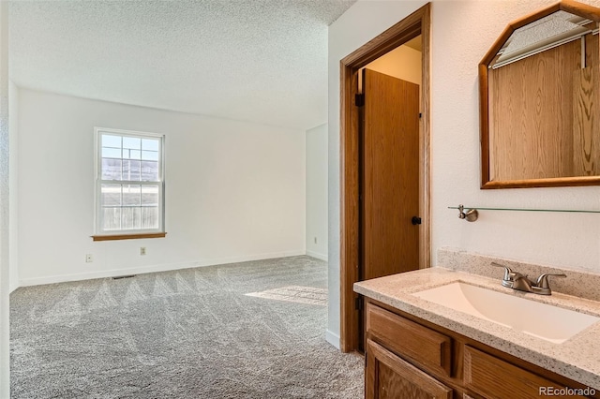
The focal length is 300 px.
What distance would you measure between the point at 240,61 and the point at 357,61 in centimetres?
135

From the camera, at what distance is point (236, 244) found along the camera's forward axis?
17.2 feet

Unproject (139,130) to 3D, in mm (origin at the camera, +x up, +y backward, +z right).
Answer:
(1013, -4418, -2364)

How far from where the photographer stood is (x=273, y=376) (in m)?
1.90

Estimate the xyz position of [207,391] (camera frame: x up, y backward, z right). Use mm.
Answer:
(-1120, -1756, -540)

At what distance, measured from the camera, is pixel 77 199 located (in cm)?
405

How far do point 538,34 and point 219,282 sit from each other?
3.91 m

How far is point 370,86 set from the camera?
7.13 feet

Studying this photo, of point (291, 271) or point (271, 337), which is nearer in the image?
point (271, 337)

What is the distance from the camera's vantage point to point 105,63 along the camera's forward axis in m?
2.97

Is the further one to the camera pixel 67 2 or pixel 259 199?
pixel 259 199

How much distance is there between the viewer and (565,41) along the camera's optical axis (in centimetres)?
106

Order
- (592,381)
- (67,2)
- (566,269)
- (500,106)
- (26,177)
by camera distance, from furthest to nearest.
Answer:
1. (26,177)
2. (67,2)
3. (500,106)
4. (566,269)
5. (592,381)

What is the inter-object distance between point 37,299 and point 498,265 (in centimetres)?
432

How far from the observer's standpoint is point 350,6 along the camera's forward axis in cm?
210

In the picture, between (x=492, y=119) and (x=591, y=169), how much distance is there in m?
0.39

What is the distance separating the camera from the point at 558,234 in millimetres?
1063

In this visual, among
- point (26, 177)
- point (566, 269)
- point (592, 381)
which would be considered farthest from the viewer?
point (26, 177)

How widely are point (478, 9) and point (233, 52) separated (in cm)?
206

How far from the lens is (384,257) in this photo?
2.23 m

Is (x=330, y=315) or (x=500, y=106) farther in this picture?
(x=330, y=315)

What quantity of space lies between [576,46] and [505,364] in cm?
108

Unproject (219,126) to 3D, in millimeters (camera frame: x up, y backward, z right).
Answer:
(1225, -5066, -1351)
